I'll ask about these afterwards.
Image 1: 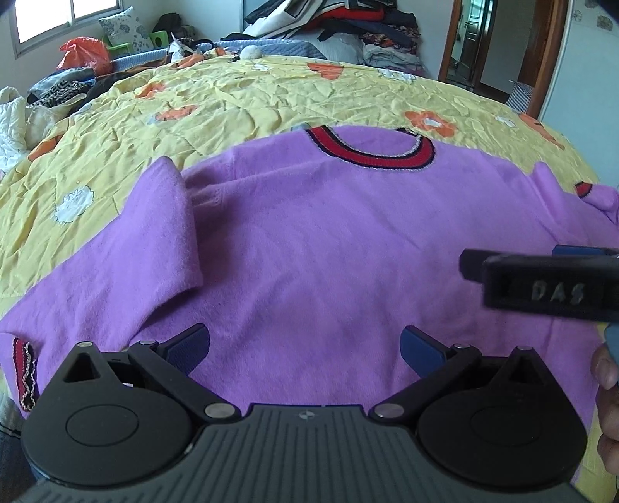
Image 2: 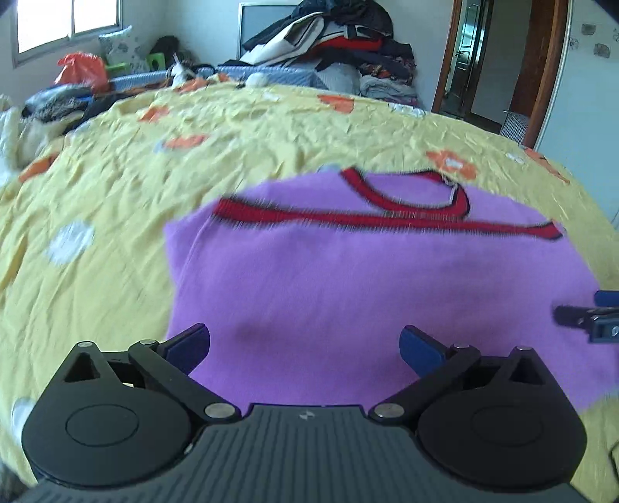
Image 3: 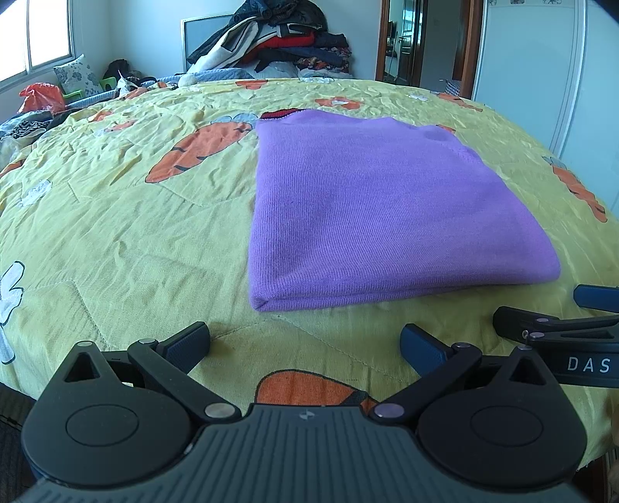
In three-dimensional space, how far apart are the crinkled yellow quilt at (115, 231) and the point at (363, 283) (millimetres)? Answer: ~200 mm
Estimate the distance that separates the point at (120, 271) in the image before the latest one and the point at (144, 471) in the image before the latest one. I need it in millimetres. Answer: ~221 mm
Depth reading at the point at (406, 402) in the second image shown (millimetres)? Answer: ~62 mm
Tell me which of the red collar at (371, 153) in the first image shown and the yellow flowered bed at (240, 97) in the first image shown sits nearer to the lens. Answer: the red collar
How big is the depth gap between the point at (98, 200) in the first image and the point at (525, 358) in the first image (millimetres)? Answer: ~200 mm
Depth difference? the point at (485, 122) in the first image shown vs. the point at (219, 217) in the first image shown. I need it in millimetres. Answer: ~215 mm
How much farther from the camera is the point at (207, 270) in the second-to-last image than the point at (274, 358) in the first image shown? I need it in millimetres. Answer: 28 mm
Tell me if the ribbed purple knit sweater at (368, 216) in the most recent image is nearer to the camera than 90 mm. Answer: no
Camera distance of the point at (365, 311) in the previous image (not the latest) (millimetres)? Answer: ~203 mm
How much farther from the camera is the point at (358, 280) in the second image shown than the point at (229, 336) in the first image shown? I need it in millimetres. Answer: 40 mm
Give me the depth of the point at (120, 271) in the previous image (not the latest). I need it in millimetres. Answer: ~213 mm
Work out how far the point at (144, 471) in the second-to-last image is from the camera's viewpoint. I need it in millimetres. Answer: ~37 mm
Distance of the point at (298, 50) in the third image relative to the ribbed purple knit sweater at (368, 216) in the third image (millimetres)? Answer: ~2115 mm
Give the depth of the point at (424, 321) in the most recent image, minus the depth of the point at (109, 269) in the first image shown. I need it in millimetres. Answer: -56 mm
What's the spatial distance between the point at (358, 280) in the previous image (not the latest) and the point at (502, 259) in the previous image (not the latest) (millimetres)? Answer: ~173 mm
